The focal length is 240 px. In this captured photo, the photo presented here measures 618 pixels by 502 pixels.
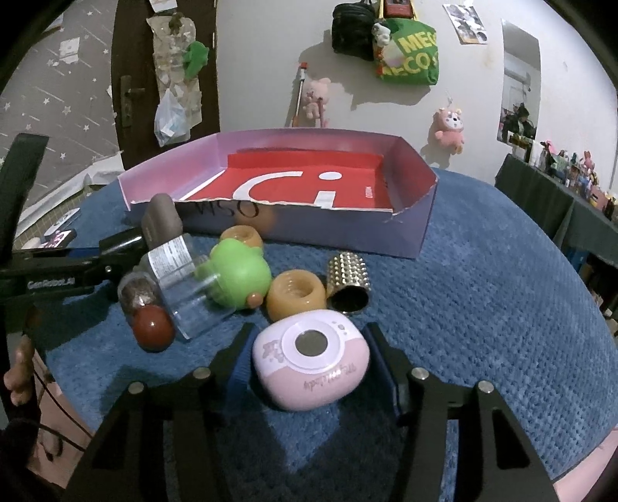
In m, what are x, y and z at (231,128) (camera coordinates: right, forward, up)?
(-0.527, 1.332, 0.945)

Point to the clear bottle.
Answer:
[193, 305]

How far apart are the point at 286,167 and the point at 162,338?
32.1 centimetres

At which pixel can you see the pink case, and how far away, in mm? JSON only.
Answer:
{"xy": [313, 359], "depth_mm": 90}

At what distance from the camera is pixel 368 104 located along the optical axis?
3.447 feet

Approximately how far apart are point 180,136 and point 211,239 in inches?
43.35

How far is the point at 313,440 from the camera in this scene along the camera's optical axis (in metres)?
0.082

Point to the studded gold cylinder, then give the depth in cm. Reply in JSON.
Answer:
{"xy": [347, 285], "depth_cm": 12.4}

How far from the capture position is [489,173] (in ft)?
3.441

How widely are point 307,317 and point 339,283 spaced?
0.097 ft

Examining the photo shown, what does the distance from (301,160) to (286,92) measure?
3.813ft

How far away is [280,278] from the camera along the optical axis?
0.138m

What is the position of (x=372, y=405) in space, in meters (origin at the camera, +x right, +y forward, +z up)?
(0.029, 0.094, -0.064)

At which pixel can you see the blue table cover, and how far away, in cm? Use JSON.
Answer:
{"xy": [483, 293], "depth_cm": 14.4}

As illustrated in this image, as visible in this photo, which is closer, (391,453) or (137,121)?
(391,453)

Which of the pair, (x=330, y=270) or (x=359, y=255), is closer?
(x=330, y=270)

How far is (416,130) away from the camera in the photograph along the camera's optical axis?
1067mm

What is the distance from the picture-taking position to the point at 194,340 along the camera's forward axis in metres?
0.121

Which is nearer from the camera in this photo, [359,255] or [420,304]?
[420,304]

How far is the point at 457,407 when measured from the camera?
6.0 centimetres

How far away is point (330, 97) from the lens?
42.12 inches
